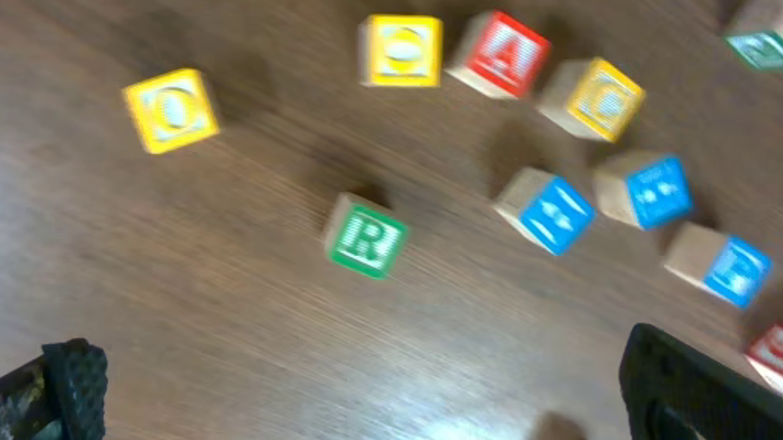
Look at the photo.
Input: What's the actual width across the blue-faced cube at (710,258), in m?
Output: 0.031 m
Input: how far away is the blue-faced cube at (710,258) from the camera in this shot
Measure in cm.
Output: 26.9 cm
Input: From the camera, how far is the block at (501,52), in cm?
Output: 22.9 cm
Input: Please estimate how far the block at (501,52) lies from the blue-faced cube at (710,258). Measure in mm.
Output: 168 mm
